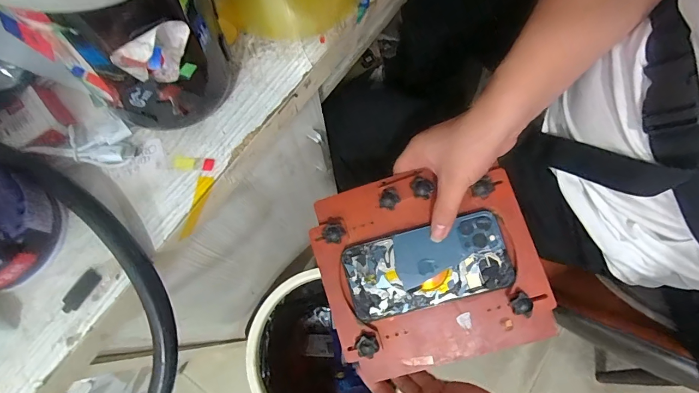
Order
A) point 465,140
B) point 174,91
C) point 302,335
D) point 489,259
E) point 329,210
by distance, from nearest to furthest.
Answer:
1. point 174,91
2. point 465,140
3. point 489,259
4. point 329,210
5. point 302,335

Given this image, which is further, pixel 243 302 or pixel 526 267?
pixel 243 302

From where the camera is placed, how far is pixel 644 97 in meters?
0.301

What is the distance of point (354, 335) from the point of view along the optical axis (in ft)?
1.254

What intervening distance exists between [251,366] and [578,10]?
24.38 inches

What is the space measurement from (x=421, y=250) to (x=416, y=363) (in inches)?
4.49

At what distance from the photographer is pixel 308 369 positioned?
78.5 cm

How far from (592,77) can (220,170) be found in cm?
34.1

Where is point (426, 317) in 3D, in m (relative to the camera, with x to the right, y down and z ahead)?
(0.078, 0.123, 0.382)

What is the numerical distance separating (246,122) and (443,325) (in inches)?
10.86

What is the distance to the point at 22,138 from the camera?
22.4 centimetres

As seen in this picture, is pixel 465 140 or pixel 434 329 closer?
pixel 465 140

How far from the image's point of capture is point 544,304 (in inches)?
14.11

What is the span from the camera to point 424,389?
41.3 centimetres

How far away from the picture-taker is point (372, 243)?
0.389 meters

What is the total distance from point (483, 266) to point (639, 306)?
265mm

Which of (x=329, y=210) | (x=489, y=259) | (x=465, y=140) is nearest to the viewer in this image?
(x=465, y=140)

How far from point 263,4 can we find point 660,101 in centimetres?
30.2

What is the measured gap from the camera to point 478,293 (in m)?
0.369

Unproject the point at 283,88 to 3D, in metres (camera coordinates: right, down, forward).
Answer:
(-0.043, -0.071, 0.247)

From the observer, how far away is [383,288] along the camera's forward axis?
1.256 feet

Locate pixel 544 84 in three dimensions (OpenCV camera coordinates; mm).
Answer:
(167, -96, 323)

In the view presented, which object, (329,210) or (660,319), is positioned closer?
(329,210)
